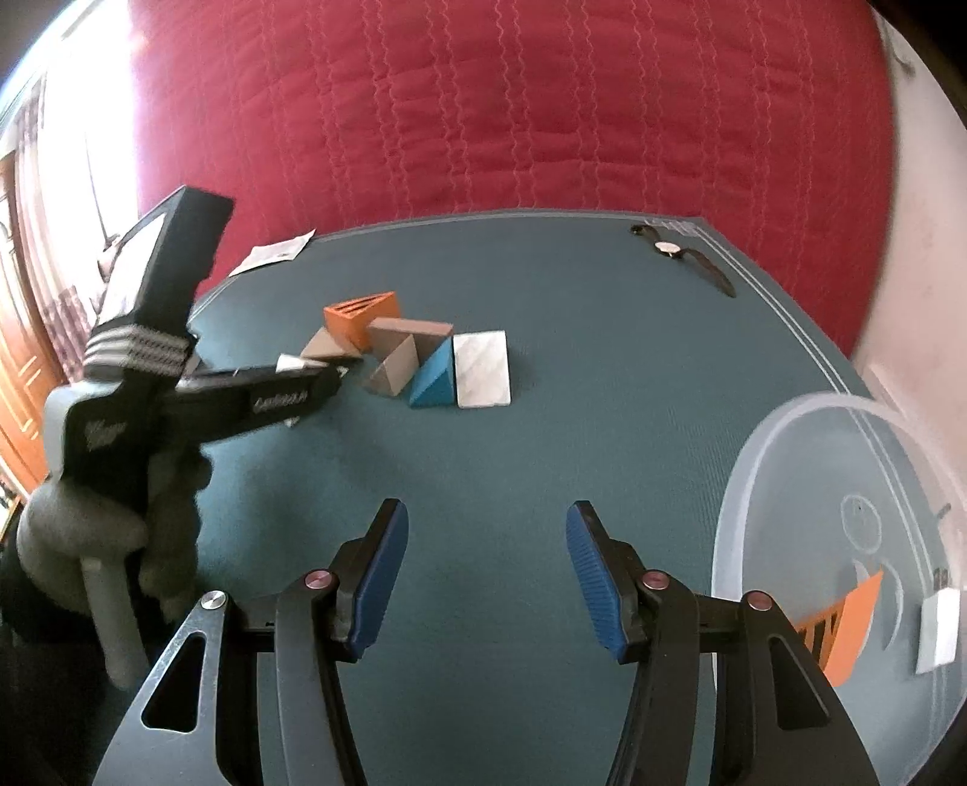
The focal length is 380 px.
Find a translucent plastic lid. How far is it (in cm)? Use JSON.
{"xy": [793, 535], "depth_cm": 12.3}
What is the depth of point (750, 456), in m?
0.124
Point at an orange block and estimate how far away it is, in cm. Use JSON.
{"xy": [347, 320], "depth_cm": 24.6}
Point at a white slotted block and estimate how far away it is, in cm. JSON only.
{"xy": [481, 369], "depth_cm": 20.9}
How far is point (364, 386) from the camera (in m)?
0.227
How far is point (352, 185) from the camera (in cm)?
50.8
